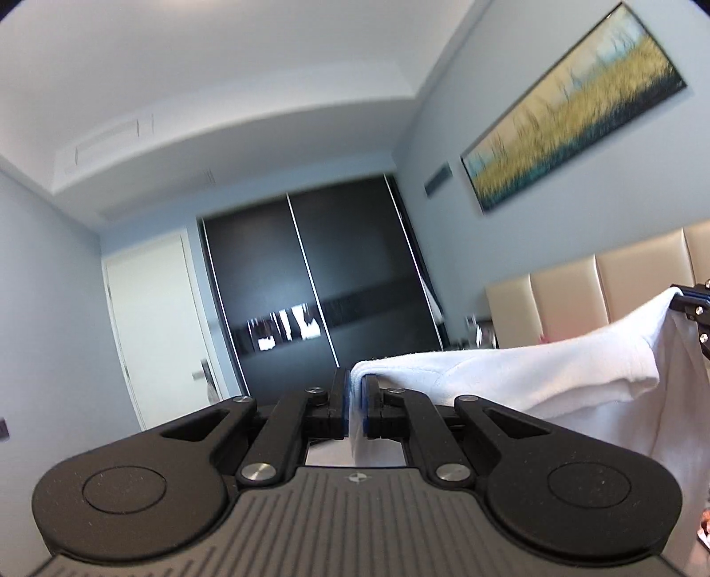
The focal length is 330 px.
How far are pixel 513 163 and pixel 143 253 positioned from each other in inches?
107.73

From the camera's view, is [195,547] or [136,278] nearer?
[195,547]

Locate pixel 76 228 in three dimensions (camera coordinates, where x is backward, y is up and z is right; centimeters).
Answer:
(-184.2, 53.2, -216.9)

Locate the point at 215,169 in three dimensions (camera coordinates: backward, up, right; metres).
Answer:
(-2.178, 0.949, -1.045)

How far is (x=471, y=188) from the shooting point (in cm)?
194.6

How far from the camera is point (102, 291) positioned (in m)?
2.142

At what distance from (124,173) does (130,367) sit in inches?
58.75

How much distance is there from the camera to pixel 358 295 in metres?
2.698

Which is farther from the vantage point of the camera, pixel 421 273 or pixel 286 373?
pixel 421 273

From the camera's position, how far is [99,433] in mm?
1496

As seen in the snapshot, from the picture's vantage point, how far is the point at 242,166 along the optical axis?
2292 mm

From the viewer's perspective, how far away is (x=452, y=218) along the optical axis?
2.263 meters

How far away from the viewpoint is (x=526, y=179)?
146.1cm

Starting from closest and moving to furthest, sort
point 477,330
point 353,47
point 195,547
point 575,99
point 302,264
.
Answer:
point 195,547, point 575,99, point 353,47, point 477,330, point 302,264

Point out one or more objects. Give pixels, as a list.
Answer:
- white garment (533, 377)

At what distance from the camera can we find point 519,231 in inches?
64.94

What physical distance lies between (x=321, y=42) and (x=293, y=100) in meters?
0.426

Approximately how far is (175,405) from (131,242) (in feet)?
4.594
